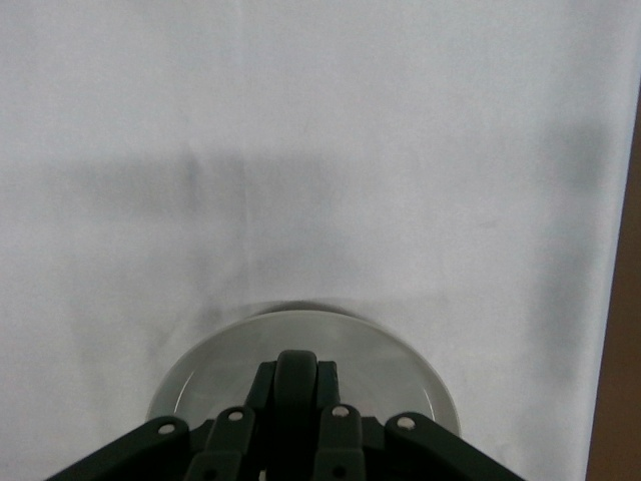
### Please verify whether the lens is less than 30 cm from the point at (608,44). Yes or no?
Yes

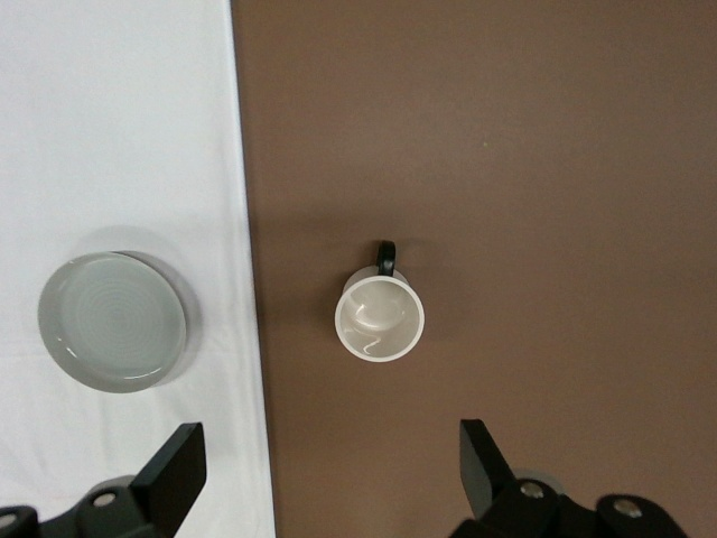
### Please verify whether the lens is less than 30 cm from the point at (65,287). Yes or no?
No

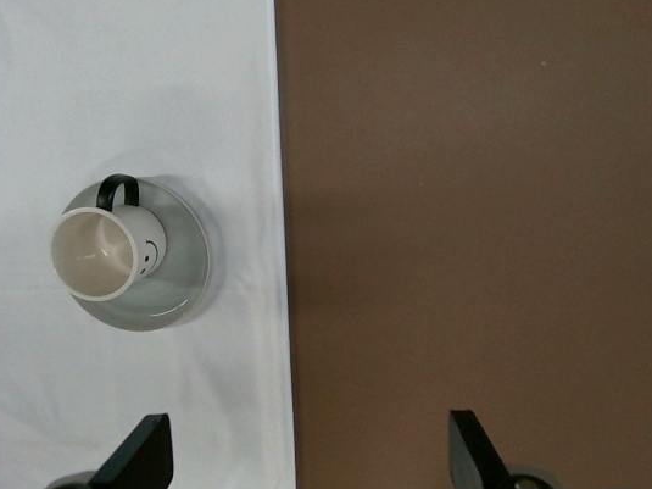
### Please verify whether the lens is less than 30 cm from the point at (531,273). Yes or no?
No

